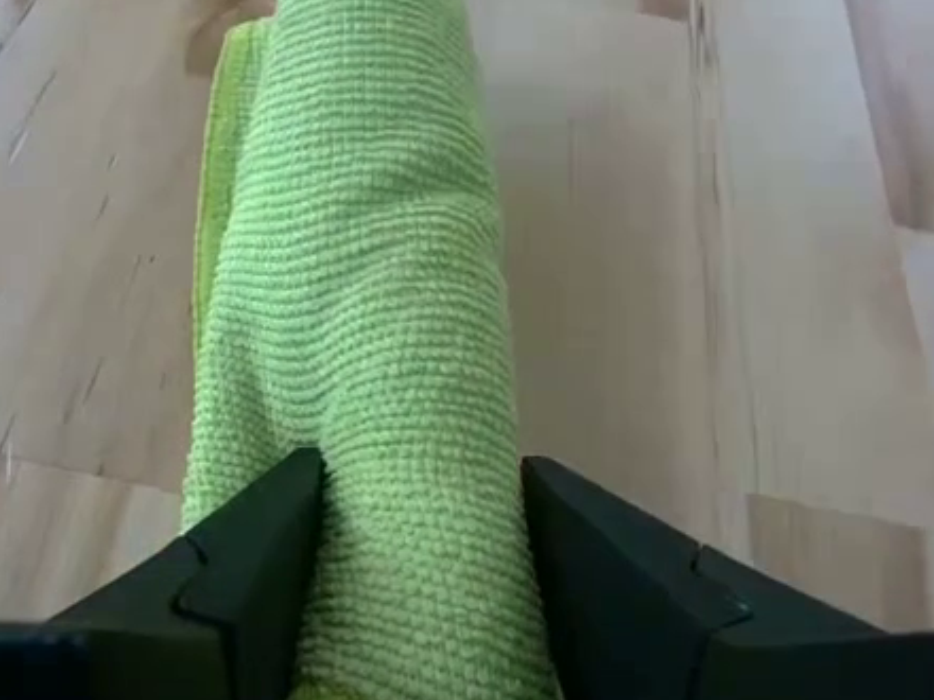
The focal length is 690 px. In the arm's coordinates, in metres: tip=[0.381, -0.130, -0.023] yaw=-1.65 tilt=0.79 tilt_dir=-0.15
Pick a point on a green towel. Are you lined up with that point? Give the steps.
Green towel: at (351, 340)
Spot straight below the gripper: (432, 491)
Gap right in the picture ≈ -0.014 m
Gap up in the picture ≈ 0.020 m
Picture right, in the arm's axes = (cos(yaw), sin(yaw)) = (cos(-1.65), sin(-1.65)) = (-0.079, -0.997)
Picture up, in the arm's axes = (-sin(yaw), cos(yaw)) = (0.997, -0.079)
Move = gap right × picture right + gap up × picture up = -0.014 × (-0.079, -0.997) + 0.020 × (0.997, -0.079) = (0.021, 0.012) m
Goal = tip + move = (0.381, -0.130) + (0.021, 0.012) = (0.402, -0.118) m
Length of the move = √(0.021² + 0.012²) = 0.024 m
Lined up (within 0.02 m)? 0.024 ≥ 0.02, so no
